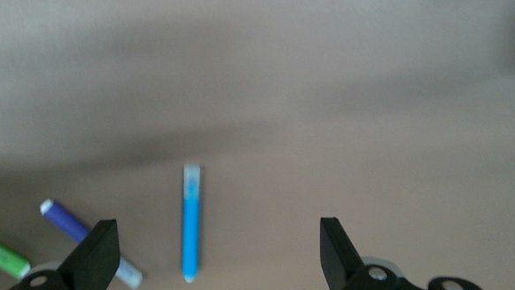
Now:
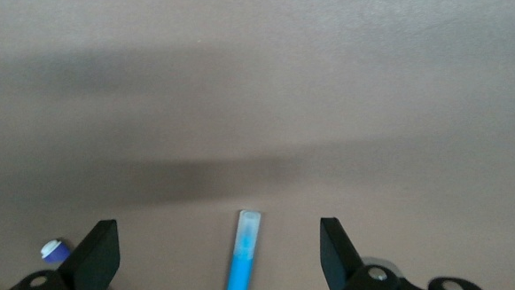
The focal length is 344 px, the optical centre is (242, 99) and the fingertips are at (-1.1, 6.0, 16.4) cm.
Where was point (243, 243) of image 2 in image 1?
[189, 190]
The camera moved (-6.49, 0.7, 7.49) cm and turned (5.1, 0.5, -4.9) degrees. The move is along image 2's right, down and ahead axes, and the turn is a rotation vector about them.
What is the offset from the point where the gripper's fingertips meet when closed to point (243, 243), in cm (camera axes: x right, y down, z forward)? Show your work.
Match in image 1: (189, 190)
Lens distortion: small
Without the rotation = (189, 190) rotated by (-5.1, -0.5, 4.9) degrees = (175, 219)
Shift in x = 175 - 243 = -68 px
Pixels from centre = 175 - 242 = -67 px
Depth = (focal length * move right - pixels from centre * move ahead) / shift = (344 * (-6.49) - (-67) * 7.49) / (-68) = (-2232.56 - (-501.83)) / (-68) = -1730.73 / (-68) = 25.5 cm
Right of the camera = (x - centre x) * depth / focal length = (243 - 242) * 25.5 / 344 = 0.1 cm
Down from the camera = (y - centre y) * depth / focal length = (243 - 99) * 25.5 / 344 = 10.7 cm
From the fingertips = (right, down, depth) - fingertips = (0.1, 10.7, 25.5) - (-1.1, 6.0, 16.4) = (1.2, 4.7, 9.1) cm
Is that point where the fingertips would close? no
